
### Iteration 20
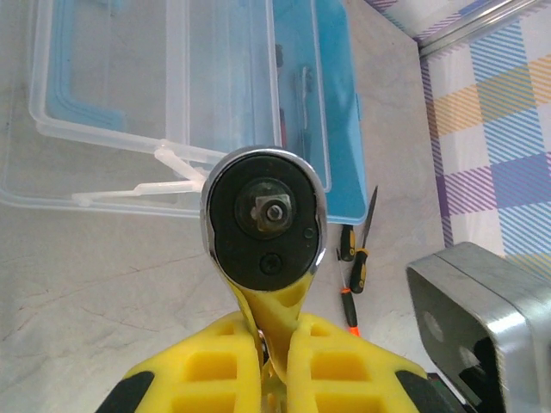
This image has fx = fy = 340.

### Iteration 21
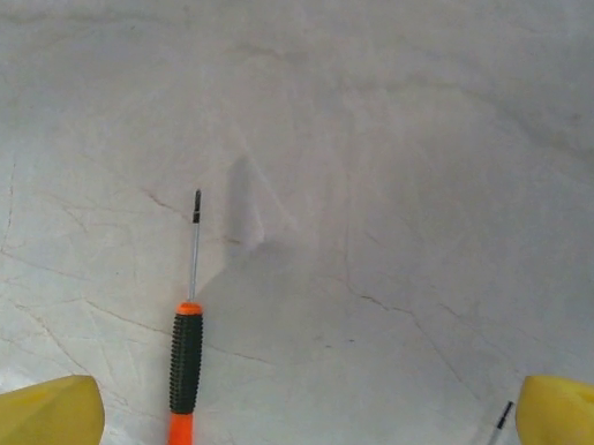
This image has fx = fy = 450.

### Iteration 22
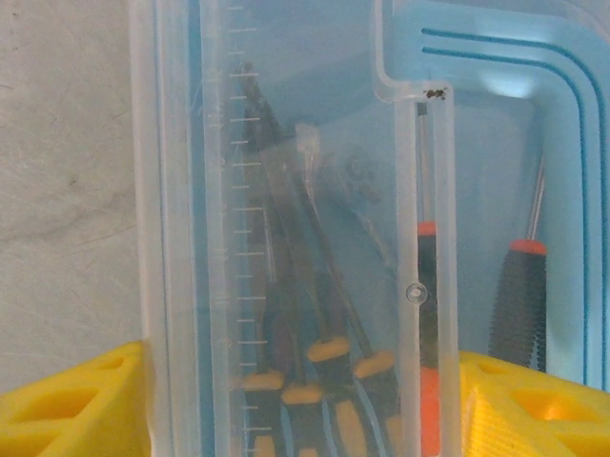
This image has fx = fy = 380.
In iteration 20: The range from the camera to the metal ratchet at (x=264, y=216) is 6.8 centimetres.
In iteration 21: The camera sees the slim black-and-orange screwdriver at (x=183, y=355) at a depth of 19.1 centimetres.
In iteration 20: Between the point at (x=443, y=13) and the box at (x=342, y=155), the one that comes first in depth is the box at (x=342, y=155).
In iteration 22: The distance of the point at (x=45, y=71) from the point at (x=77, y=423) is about 18.1 centimetres.
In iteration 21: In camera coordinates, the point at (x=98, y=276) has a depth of 19.6 centimetres.
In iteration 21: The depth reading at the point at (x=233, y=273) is 20.7 centimetres.
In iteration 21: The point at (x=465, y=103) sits 23.1 centimetres from the camera.
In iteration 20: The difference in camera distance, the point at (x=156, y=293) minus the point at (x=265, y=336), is 18.7 centimetres.
